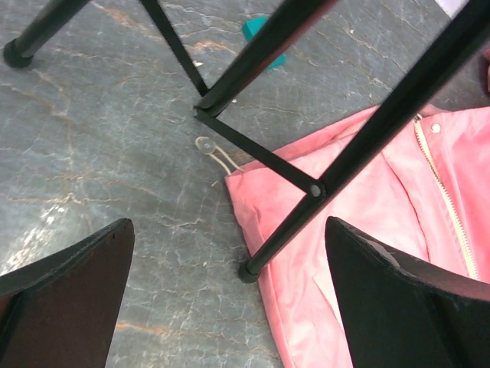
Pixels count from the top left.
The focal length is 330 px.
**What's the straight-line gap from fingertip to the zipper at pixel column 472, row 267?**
15.0 inches.

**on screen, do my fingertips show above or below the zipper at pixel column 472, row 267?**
Above.

